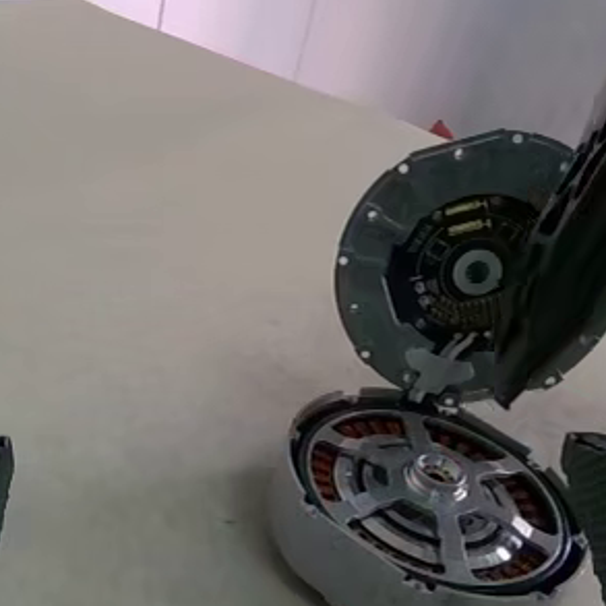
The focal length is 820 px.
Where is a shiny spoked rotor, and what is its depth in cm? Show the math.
Position in the image: (414, 482)
Edge pixels: (320, 420), (552, 572)
Span in the image = √((552 - 320)² + (572 - 420)²) = 277 px
Physical span ≈ 8.1 cm
Depth = focal length · physical span / span in the image = 820 · 8.1 / 277 = 24.0 cm
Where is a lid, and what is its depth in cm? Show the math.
Position in the image: (433, 240)
Edge pixels: (393, 383), (477, 136)
Span in the image = √((477 - 393)² + (383 - 136)²) = 261 px
Physical span ≈ 8.3 cm
Depth = focal length · physical span / span in the image = 820 · 8.3 / 261 = 26.1 cm
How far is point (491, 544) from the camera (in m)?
0.233
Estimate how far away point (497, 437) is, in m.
0.270
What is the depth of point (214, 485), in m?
0.285
